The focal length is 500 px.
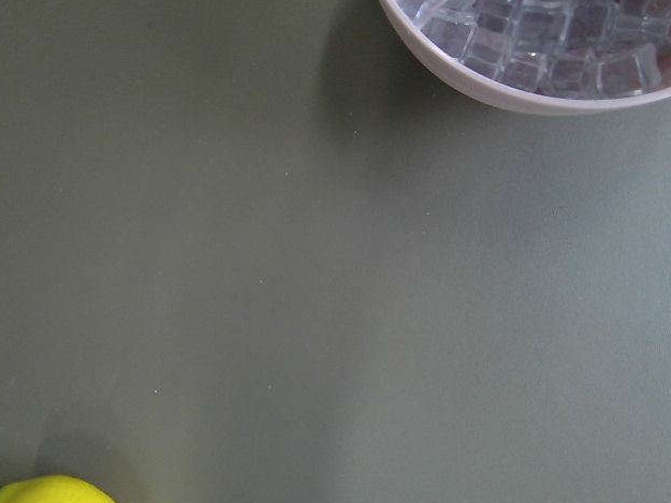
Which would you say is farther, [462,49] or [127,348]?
[127,348]

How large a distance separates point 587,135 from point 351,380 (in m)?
0.20

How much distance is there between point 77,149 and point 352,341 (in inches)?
8.31

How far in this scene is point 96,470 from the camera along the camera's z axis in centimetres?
31.3

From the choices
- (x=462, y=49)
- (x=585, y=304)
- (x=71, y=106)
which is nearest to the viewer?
(x=462, y=49)

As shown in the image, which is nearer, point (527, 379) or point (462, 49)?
point (462, 49)

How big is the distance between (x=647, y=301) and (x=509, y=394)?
0.10m

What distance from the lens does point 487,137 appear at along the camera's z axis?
0.30 meters

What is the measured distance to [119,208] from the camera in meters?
0.31

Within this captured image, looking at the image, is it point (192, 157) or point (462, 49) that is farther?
point (192, 157)

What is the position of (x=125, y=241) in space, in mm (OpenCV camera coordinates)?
(-132, -6, 312)

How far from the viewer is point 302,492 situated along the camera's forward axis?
30.4 cm

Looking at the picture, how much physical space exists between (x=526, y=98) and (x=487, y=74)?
5.1 cm

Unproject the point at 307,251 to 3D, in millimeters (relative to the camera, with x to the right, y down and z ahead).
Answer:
(-17, 0, 305)

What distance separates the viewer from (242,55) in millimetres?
308

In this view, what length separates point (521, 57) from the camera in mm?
250

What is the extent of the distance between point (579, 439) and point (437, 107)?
215 mm

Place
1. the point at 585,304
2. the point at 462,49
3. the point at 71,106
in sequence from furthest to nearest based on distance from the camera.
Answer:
the point at 71,106
the point at 585,304
the point at 462,49

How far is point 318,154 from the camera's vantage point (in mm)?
305

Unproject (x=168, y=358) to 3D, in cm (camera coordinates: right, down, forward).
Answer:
(-10.4, 6.7, 31.0)

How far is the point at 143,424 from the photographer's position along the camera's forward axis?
31.1cm

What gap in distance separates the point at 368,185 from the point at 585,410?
18.6 centimetres

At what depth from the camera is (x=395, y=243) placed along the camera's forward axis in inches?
11.88
